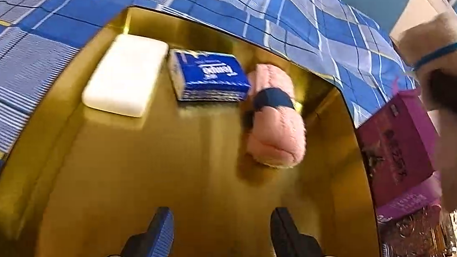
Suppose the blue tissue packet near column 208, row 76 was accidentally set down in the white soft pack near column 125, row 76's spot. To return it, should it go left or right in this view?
right
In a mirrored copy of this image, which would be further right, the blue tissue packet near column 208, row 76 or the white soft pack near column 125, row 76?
the white soft pack
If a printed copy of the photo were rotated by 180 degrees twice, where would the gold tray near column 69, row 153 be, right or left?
left
